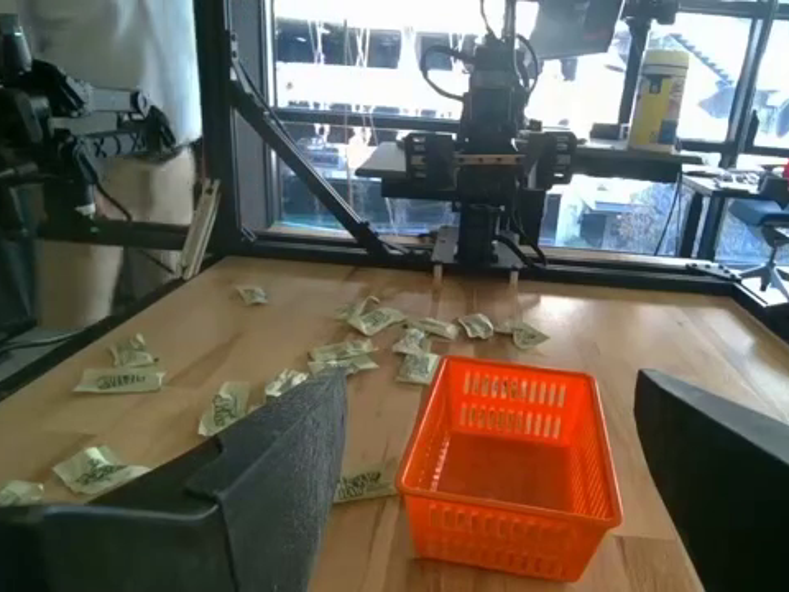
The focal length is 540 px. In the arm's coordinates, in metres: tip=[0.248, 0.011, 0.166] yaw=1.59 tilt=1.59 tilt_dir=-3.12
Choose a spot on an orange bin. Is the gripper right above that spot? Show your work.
Orange bin: at (507, 474)
Spot straight below the gripper: below the picture
Offset right in the picture: about 0.041 m
Offset up in the picture: about 0.211 m
Picture right, in the arm's axes = (cos(yaw), sin(yaw)) = (cos(1.59), sin(1.59)) = (-0.019, 1.000)
Picture up, in the arm's axes = (-sin(yaw), cos(yaw)) = (-1.000, -0.019)
Move = offset right * picture right + offset up * picture up = 0.041 * (-0.019, 1.000) + 0.211 * (-1.000, -0.019) = (-0.212, 0.037) m
Target = tip + move = (0.248, 0.011) + (-0.212, 0.037) = (0.036, 0.048) m
Length of the move = sqrt((-0.212)^2 + 0.037^2) = 0.215 m
Lined up (within 0.02 m)? 0.215 >= 0.02, so no
